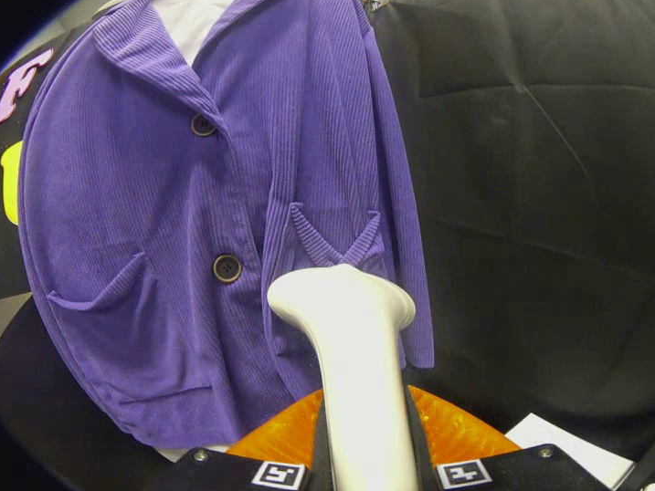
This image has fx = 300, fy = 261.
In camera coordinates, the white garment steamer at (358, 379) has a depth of 4in.
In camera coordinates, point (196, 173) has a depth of 8in.
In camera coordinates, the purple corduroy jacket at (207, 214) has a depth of 8in.
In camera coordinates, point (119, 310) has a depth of 8in.
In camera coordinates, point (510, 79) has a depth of 17in.
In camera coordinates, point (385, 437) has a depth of 3in.
